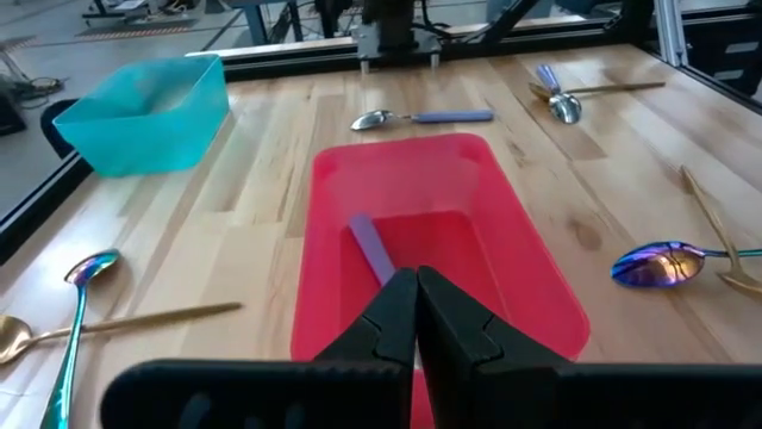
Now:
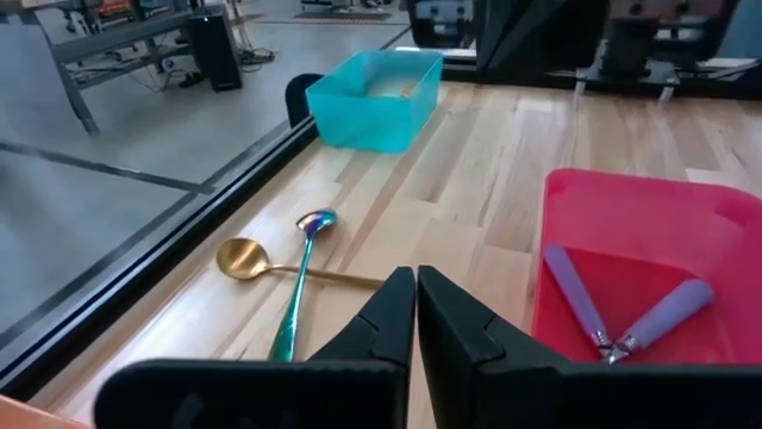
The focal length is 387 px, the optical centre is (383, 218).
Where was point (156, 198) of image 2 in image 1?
out of view
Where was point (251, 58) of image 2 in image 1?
[32, 91]
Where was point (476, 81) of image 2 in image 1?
[270, 77]
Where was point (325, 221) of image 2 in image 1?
[104, 264]
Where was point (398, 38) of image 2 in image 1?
[211, 44]
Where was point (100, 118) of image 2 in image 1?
out of view
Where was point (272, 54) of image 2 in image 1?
[58, 82]
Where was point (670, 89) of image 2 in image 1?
[437, 56]
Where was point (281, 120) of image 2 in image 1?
hidden
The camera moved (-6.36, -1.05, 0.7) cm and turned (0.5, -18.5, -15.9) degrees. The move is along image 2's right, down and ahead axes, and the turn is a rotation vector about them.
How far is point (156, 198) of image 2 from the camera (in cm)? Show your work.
Match in image 1: out of view, so can't triangulate
Estimated depth ≈ 209.1 cm
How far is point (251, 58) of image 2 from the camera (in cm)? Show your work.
Match in image 1: (32, 91)
Lens distortion: small
Corrected for the turn = (32, 91) rotated by (-0.5, 18.5, 15.9) degrees = (248, 58)
Shift in x = 248 - 251 = -3 px, too small to triangulate
Estimated depth ≈ 391.4 cm
